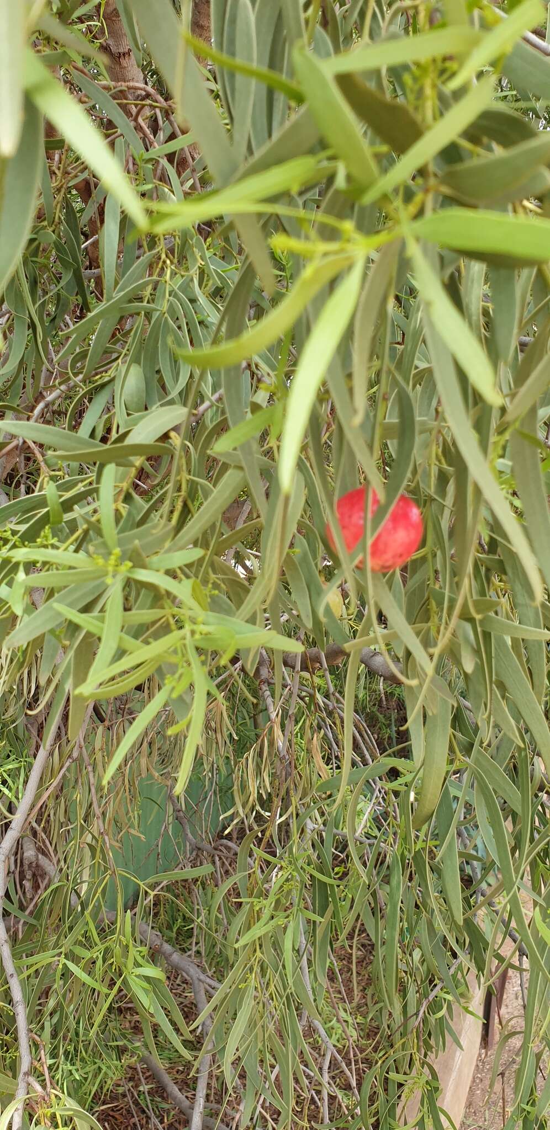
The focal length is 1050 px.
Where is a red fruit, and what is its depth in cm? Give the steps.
Location: (388, 533)
Edges: (336, 511), (419, 545)
Apparent size = √((419 − 336)² + (545 − 511)²) = 90 px
Actual size ≈ 2.5 cm
Depth = focal length × actual size ÷ apparent size = 1050 × 2.5 ÷ 90 = 29.2 cm
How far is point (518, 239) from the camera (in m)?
0.173
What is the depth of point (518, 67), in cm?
27.5
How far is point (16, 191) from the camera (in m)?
0.220
